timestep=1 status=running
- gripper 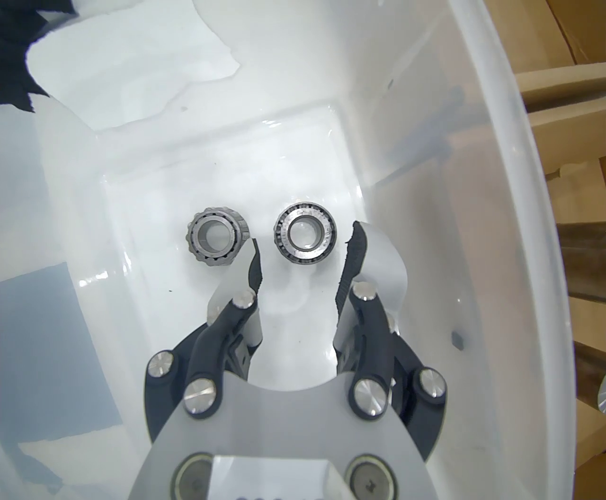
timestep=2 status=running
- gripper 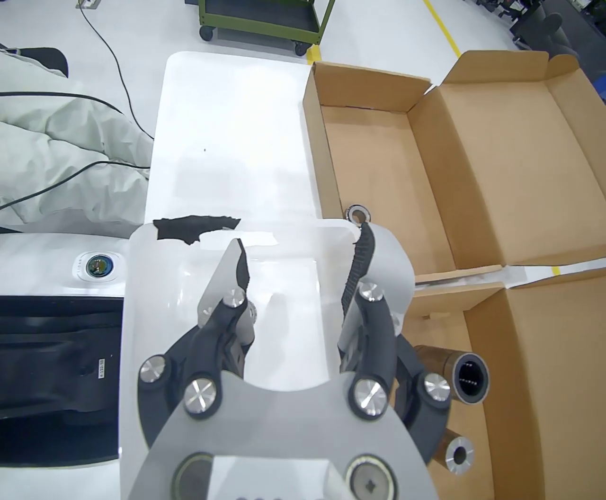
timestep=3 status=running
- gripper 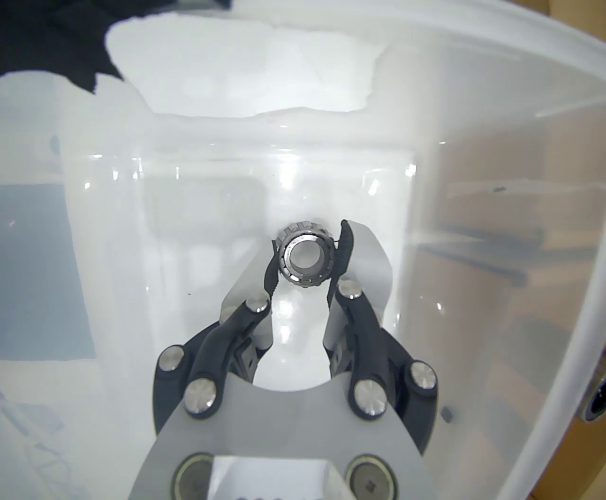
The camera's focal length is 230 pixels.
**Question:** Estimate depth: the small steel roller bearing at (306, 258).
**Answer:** 127 millimeters

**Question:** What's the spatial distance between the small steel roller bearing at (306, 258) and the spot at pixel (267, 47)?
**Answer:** 118 millimeters

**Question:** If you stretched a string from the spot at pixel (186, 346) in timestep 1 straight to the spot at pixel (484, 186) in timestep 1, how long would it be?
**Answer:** 113 millimeters

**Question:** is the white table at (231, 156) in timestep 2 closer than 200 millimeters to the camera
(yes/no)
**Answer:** no

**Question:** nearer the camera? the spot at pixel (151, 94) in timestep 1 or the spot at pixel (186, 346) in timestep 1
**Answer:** the spot at pixel (186, 346) in timestep 1

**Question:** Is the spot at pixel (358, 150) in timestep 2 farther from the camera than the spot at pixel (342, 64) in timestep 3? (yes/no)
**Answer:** yes

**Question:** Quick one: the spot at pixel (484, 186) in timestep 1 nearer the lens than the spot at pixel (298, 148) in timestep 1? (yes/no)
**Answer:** yes

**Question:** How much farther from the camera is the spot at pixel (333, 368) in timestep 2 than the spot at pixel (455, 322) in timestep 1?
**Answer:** 154 millimeters

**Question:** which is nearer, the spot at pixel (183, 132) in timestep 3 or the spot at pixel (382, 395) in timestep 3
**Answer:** the spot at pixel (382, 395) in timestep 3

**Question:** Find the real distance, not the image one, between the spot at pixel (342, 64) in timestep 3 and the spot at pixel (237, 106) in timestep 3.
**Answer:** 65 millimeters

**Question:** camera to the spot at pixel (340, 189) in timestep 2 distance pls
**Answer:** 331 millimeters

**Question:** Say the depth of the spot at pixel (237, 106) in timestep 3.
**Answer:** 124 millimeters

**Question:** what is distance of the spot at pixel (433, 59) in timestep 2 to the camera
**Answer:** 1594 millimeters

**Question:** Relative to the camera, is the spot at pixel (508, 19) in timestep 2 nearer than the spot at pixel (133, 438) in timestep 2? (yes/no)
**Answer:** no

